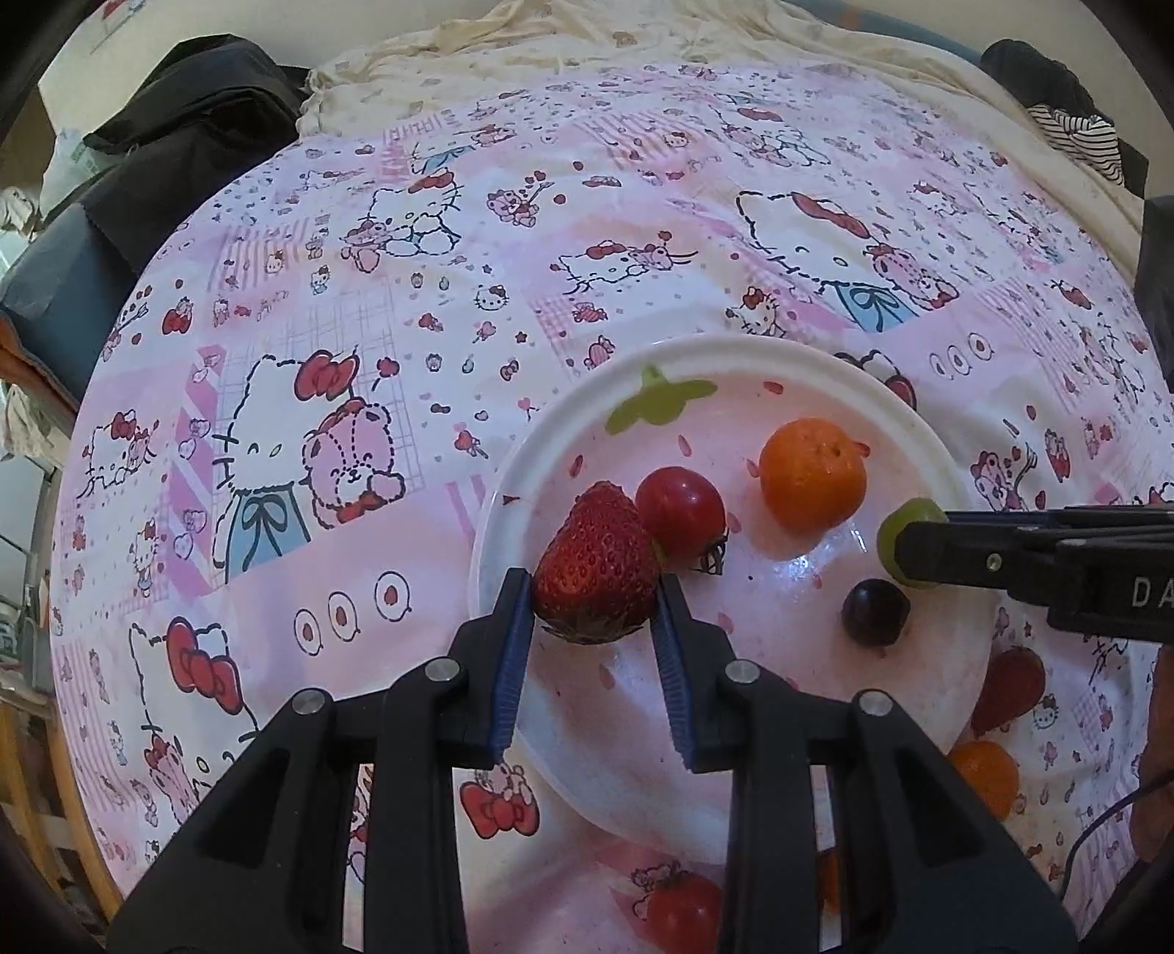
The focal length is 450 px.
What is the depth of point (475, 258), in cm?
24.1
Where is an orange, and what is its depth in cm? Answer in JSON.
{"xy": [811, 473], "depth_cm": 14.3}
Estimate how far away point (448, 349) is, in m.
0.200
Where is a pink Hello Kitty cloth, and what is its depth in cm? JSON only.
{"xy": [330, 410], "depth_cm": 18.3}
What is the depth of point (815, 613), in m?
0.149
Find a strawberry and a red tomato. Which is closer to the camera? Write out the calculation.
Strawberry: at (599, 561), depth: about 10.7 cm
Red tomato: at (680, 511), depth: about 14.8 cm
Compare the depths: 10.7 < 14.8
Closer to the camera: strawberry
